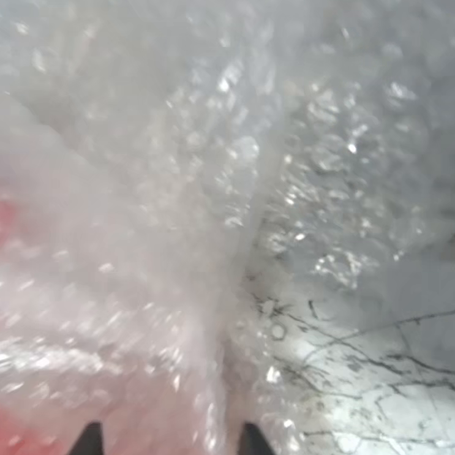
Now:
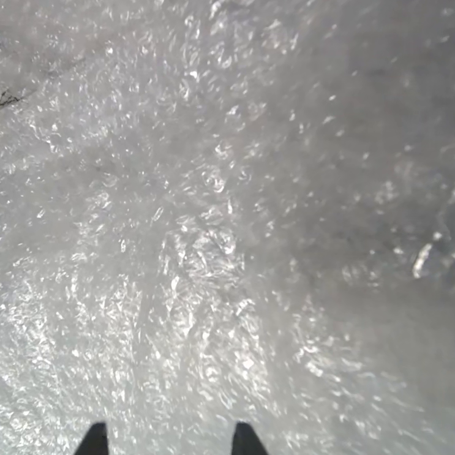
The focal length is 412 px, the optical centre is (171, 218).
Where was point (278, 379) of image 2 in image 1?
out of view
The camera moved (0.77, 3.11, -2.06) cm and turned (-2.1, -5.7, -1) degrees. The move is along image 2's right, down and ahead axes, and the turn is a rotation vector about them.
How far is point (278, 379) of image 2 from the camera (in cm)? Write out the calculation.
In image 1: out of view, so can't triangulate
Depth ≈ 15.5 cm
